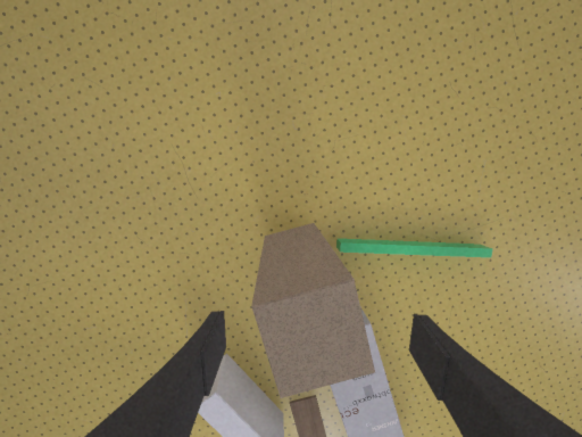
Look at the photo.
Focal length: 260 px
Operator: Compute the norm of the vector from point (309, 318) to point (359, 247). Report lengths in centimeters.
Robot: 14
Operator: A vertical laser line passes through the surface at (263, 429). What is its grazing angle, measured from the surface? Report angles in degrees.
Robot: 1
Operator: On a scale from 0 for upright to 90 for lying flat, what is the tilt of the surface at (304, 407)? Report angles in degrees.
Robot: 90
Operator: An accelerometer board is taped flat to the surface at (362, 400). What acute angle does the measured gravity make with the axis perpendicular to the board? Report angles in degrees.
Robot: 0
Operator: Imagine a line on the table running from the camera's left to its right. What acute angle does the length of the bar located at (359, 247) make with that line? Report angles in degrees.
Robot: 3
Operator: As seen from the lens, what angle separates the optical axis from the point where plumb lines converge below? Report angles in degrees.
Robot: 11
